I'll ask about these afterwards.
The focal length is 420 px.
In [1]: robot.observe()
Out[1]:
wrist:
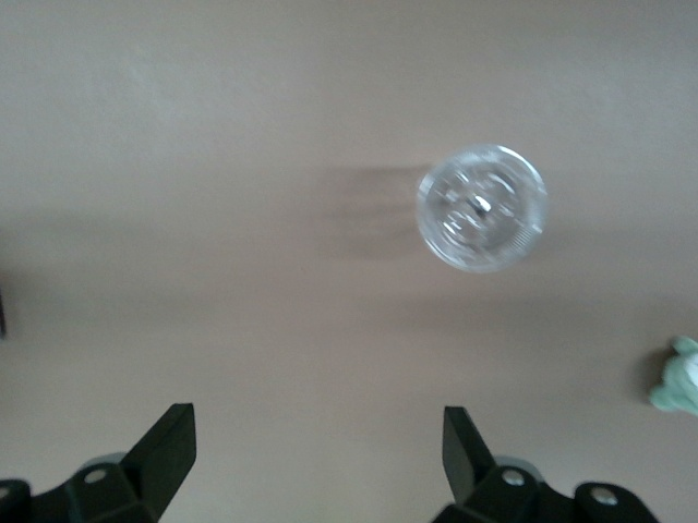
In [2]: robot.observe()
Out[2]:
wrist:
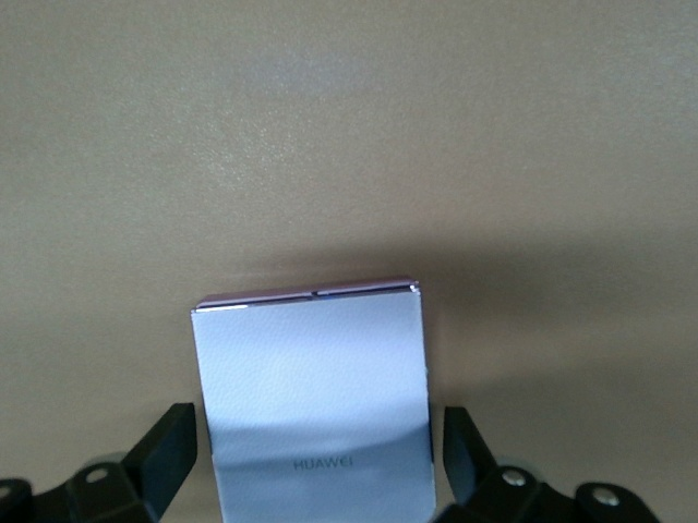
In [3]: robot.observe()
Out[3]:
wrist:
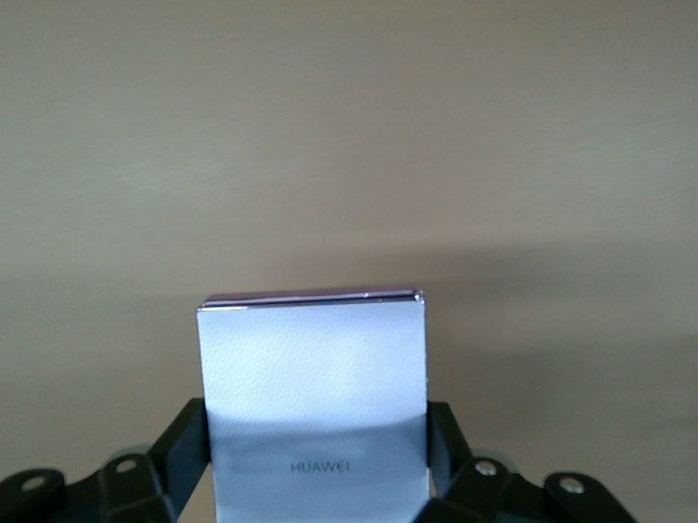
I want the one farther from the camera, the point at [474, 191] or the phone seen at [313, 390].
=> It's the point at [474, 191].
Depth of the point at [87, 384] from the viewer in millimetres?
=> It's about 235mm away.
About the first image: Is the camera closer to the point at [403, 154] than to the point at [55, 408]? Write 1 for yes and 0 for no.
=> 1
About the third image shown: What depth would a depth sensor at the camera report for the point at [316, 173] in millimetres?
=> Roughly 225mm from the viewpoint.
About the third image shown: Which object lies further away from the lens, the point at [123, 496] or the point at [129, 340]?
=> That would be the point at [129, 340].
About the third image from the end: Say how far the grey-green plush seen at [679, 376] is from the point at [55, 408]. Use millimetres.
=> 768mm
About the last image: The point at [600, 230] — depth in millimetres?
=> About 230mm.
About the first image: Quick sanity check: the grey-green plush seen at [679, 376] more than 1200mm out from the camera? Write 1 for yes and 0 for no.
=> 0
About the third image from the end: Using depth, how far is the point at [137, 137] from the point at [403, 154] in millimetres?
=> It's about 288mm.
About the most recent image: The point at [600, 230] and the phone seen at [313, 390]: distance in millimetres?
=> 186mm or so.
